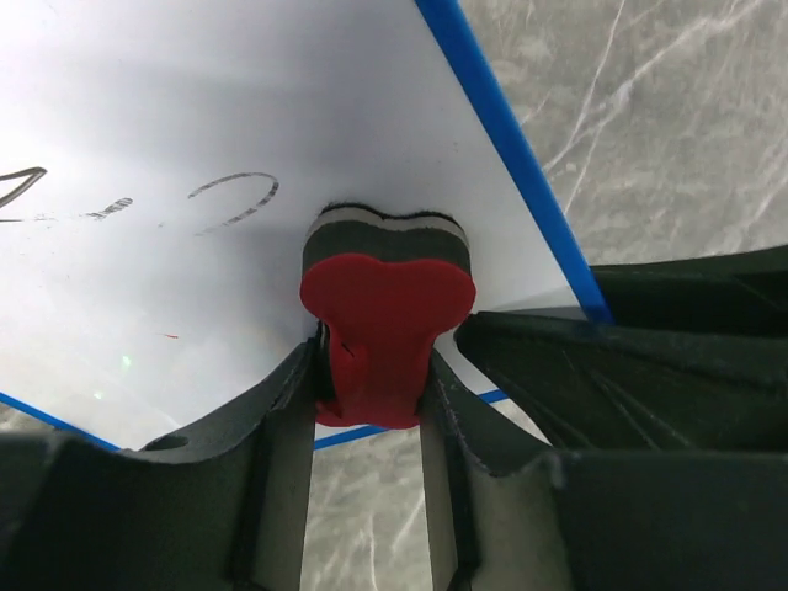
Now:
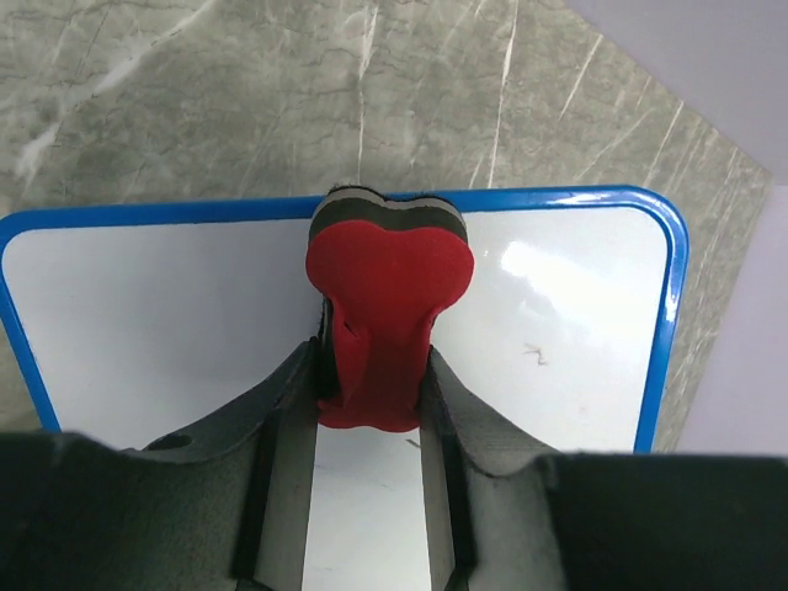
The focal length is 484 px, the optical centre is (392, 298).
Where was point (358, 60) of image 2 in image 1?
out of view
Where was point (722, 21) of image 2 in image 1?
out of view
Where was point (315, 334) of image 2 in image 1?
moved
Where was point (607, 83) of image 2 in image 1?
out of view
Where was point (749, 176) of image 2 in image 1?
out of view
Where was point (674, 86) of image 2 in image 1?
out of view
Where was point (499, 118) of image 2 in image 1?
out of view
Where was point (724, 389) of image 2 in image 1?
out of view
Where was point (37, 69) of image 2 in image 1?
out of view
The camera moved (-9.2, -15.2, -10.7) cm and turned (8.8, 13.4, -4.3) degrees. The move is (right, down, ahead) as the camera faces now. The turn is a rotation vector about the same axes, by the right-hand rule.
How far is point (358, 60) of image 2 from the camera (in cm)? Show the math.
Same point in image 1: out of view, so can't triangulate
Depth by eye ~ 22.5 cm
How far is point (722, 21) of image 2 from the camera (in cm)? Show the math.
Same point in image 1: out of view, so can't triangulate
Depth by eye ~ 29.5 cm
